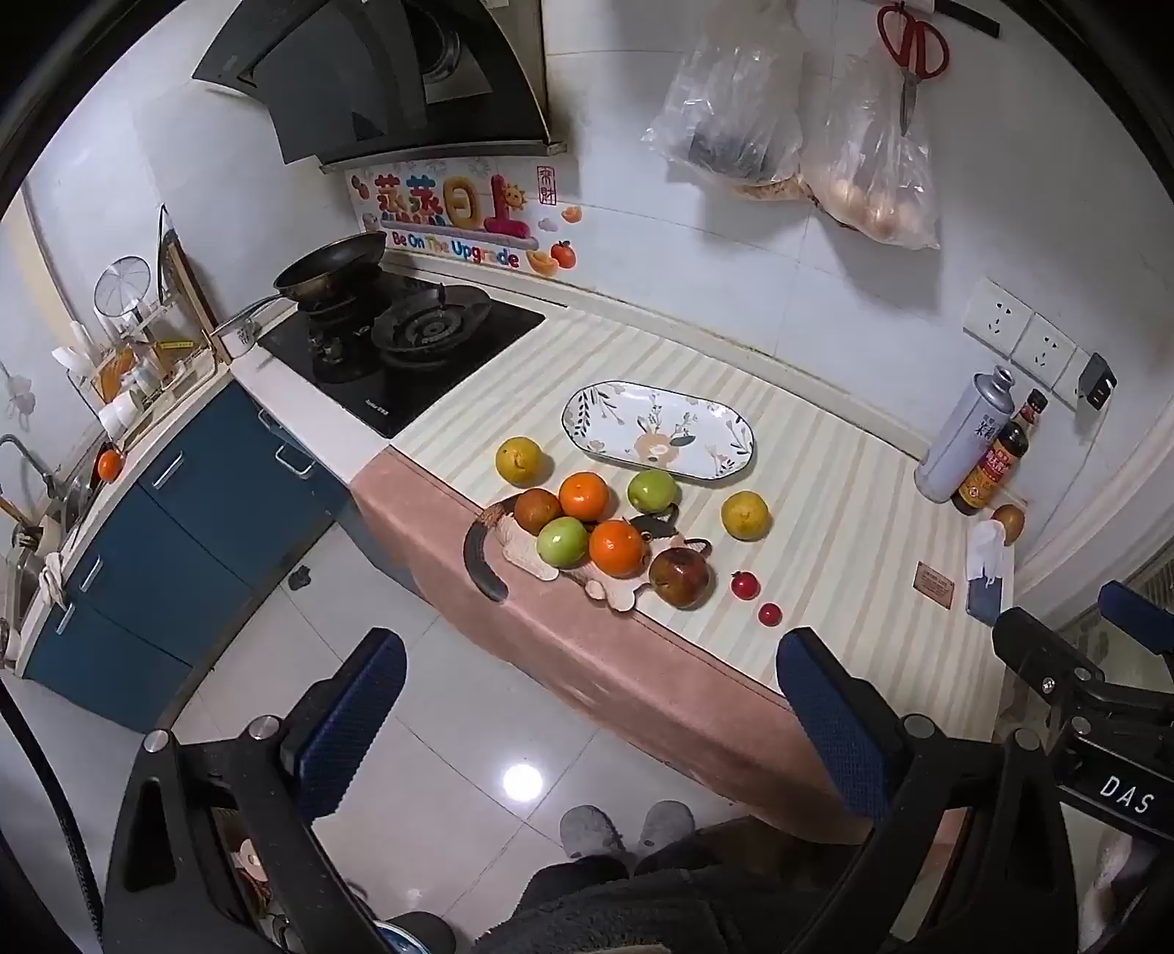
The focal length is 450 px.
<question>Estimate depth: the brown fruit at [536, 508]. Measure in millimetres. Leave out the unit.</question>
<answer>528</answer>
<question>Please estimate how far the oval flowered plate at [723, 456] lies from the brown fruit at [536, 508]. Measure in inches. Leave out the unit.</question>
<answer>10.9</answer>
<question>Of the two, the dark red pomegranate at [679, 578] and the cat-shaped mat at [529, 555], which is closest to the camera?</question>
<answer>dark red pomegranate</answer>
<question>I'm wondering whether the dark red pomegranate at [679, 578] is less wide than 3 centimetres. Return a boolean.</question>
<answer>False</answer>
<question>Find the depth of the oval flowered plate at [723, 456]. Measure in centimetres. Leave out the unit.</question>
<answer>61.8</answer>
